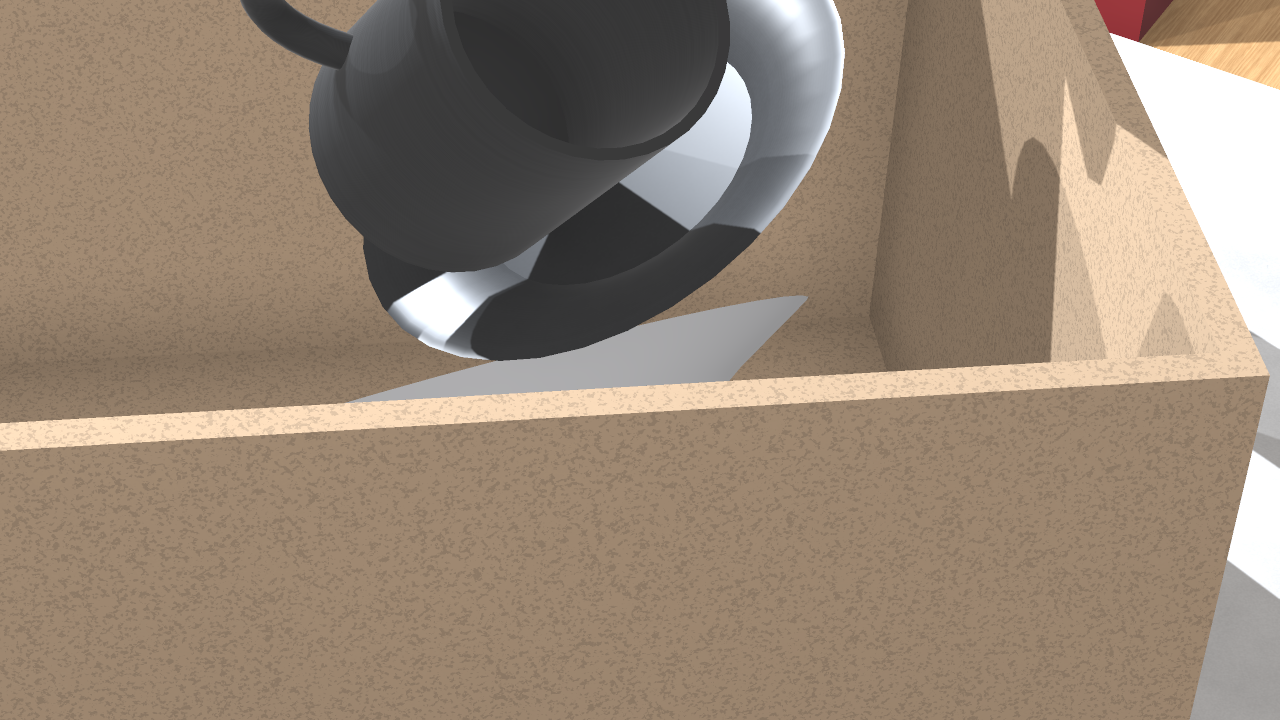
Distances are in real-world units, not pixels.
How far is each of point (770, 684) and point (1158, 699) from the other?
9.8cm

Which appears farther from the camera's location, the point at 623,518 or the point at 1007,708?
the point at 1007,708

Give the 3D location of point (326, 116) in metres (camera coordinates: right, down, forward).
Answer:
(-0.081, -0.063, 0.804)

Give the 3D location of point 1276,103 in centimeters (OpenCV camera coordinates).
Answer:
(23.7, -9.6, 115.6)

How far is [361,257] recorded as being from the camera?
3.261ft

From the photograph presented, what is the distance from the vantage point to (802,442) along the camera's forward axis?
676 mm

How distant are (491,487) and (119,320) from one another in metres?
0.354

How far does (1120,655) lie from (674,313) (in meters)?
0.322

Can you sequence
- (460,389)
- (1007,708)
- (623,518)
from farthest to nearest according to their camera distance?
(460,389), (1007,708), (623,518)

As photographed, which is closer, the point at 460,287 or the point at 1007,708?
the point at 1007,708

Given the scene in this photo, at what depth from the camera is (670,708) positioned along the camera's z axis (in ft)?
2.375

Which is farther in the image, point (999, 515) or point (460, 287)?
point (460, 287)

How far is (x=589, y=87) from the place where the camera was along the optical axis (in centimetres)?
82.8

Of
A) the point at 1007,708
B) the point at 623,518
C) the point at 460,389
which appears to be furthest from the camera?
the point at 460,389

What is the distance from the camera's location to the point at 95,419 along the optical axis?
653mm

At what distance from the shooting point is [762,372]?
39.99 inches

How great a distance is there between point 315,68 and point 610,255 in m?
0.166

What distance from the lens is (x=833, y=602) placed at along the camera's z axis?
0.709m

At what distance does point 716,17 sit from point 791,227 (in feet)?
0.847

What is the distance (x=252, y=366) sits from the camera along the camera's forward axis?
39.58 inches

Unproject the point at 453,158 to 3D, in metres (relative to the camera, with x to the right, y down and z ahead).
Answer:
(-0.045, -0.049, 0.755)

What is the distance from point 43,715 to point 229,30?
297 millimetres

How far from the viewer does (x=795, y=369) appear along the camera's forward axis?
1018 mm
